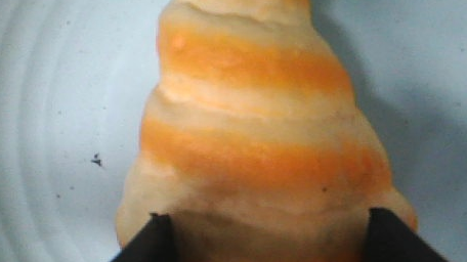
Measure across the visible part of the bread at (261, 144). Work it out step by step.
Physical size ≈ 7.0 cm
Edge pixels: (117, 213), (355, 101)
Apparent size = sqrt((355 - 117)^2 + (213 - 101)^2) = 263 px
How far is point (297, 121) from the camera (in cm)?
12.8
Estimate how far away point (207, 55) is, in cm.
12.6
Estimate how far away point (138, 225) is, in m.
0.122
